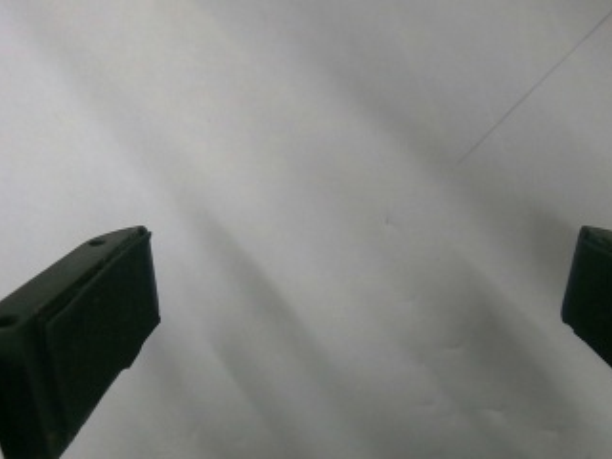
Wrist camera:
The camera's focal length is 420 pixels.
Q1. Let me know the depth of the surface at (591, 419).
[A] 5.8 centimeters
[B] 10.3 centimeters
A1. [B] 10.3 centimeters

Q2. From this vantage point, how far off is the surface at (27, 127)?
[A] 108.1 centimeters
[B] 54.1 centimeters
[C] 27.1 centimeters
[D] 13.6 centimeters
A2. [D] 13.6 centimeters

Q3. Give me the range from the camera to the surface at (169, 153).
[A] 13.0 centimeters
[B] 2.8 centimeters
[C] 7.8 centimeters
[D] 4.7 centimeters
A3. [A] 13.0 centimeters

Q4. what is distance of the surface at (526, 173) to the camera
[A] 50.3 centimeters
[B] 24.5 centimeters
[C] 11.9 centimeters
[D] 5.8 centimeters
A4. [C] 11.9 centimeters

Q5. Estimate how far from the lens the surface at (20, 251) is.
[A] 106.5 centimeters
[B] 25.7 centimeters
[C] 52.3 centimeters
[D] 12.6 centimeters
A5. [D] 12.6 centimeters

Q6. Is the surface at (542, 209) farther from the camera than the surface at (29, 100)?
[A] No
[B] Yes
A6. [A] No

